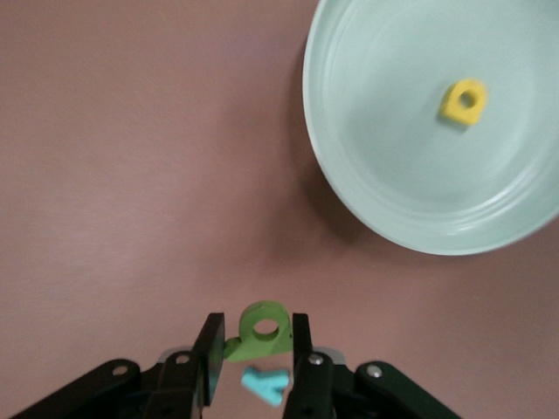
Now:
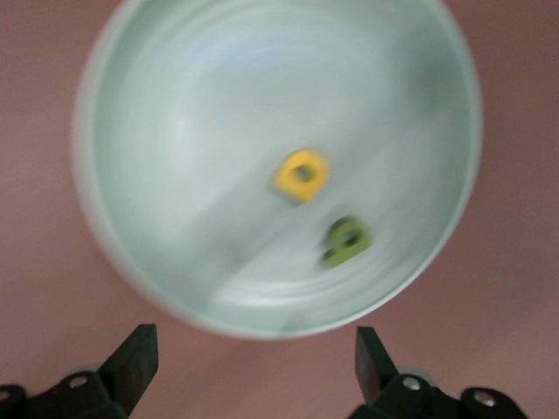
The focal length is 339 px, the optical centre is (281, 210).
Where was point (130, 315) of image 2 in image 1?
[333, 271]
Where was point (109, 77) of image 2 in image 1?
[314, 47]
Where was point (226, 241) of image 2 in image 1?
[408, 179]
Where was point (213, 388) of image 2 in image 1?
[413, 334]
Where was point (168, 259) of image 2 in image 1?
[369, 201]
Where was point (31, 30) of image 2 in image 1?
[236, 39]
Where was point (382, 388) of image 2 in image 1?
on the gripper
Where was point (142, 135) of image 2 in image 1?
[333, 97]
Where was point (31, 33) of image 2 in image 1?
[236, 41]
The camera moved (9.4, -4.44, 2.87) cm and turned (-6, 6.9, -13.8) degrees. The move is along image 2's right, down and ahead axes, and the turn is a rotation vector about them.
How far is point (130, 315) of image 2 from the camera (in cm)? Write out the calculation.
In image 1: (333, 271)
Lens distortion: small
Without the rotation = (333, 271) rotated by (6, -6.9, 13.8) degrees = (280, 240)
Parallax in x = 280 - 130 = 150 px
Pixels from centre = 280 - 281 = -1 px
Depth = (focal length · move right - pixels from centre · move ahead) / parallax = (339 · 9.4 - (-1) · 2.87) / 150 = (3186.6 - (-2.87)) / 150 = 3189.47 / 150 = 21.3 cm
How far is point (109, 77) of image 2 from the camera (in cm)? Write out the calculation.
In image 1: (314, 47)
Lens distortion: small
Without the rotation = (314, 47) rotated by (6, -6.9, 13.8) degrees = (318, 12)
Parallax in x = 318 - 109 = 209 px
Pixels from centre = 318 - 281 = 37 px
Depth = (focal length · move right - pixels from centre · move ahead) / parallax = (339 · 9.4 - 37 · 2.87) / 209 = (3186.6 - 106.19) / 209 = 3080.41 / 209 = 14.7 cm
